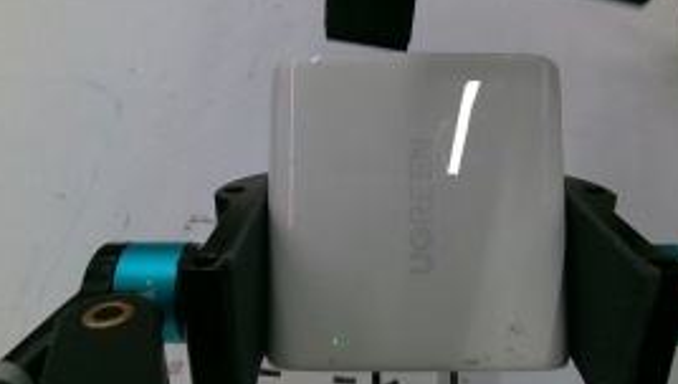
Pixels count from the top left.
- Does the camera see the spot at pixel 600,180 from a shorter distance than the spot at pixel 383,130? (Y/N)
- N
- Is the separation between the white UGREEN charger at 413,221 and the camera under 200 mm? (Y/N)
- Y
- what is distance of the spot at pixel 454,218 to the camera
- ~77 mm
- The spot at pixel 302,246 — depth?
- ~80 mm
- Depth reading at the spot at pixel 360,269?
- ~78 mm
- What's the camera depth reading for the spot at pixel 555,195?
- ~79 mm
